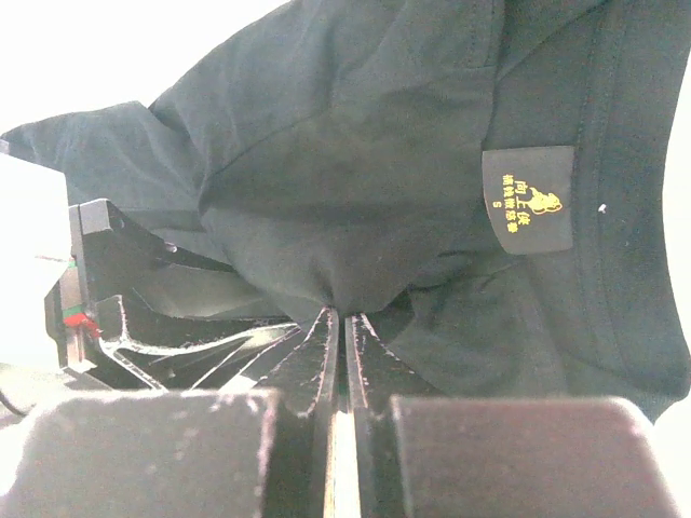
From the lens, the surface at (x=487, y=260) is about 19.6 cm away.
The surface at (x=588, y=329) is at a depth of 18.1 cm.
The range from the camera to the surface at (x=350, y=95) is 20.6 cm.
